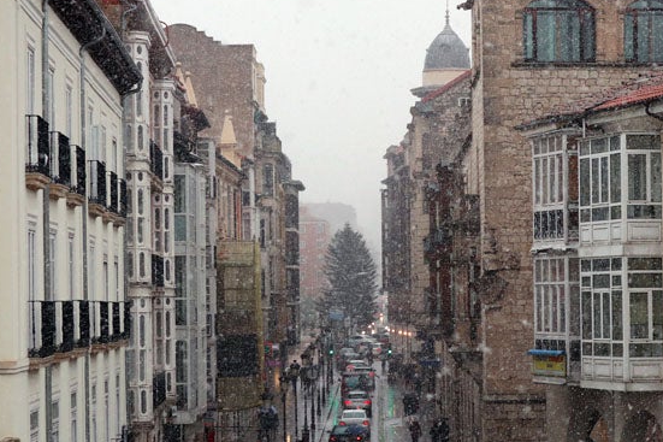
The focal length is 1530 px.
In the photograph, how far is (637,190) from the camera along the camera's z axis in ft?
106

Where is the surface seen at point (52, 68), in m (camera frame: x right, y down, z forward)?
(-4.24, -2.32, 23.08)

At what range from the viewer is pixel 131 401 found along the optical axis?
37386 mm

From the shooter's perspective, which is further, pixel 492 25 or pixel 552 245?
pixel 492 25

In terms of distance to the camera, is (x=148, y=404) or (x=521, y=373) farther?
(x=521, y=373)

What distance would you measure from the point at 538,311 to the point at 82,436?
14.4 meters

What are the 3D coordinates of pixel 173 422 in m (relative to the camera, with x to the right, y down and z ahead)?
(-4.95, 6.32, 47.93)

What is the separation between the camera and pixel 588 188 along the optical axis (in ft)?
109

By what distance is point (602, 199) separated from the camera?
32.8 m

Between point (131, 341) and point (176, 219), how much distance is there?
588 inches

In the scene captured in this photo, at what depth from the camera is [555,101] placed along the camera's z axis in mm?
45918

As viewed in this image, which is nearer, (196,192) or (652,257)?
(652,257)

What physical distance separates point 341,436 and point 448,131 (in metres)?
24.9

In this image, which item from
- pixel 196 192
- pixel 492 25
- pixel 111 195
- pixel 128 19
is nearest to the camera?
pixel 111 195

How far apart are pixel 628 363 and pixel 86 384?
11914 mm

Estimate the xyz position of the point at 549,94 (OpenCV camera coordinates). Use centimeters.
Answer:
(643, -374, 4591)

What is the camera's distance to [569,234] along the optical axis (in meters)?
34.4

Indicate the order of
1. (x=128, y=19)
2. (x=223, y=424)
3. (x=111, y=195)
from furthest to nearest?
(x=223, y=424) → (x=128, y=19) → (x=111, y=195)

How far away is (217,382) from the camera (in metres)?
60.5

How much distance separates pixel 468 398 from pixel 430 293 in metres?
24.1

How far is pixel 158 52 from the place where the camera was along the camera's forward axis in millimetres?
41210

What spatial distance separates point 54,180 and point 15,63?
3.22m

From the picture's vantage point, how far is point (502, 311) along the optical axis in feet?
152
